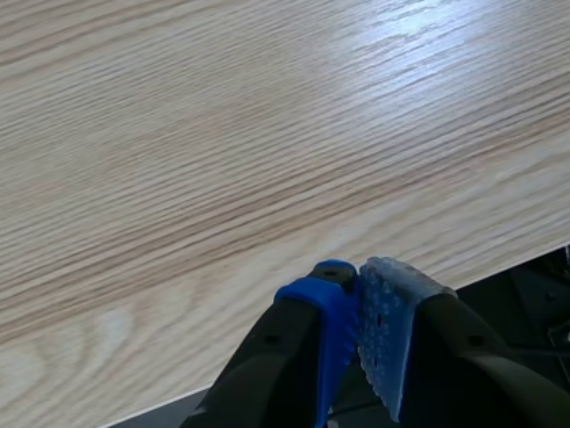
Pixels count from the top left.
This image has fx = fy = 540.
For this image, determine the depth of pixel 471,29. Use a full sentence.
The photo places pixel 471,29 at a depth of 18.5 cm.
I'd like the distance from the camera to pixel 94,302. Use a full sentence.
The camera's distance to pixel 94,302 comes out to 17.6 cm.
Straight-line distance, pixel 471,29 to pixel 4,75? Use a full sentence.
From pixel 471,29 to pixel 4,75 it is 16.2 cm.
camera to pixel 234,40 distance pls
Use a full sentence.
The z-distance from the camera to pixel 234,40 is 19.1 cm.
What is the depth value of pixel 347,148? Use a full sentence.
Pixel 347,148 has a depth from the camera of 18.0 cm.
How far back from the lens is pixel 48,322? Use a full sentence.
Pixel 48,322 appears at a camera distance of 17.6 cm.
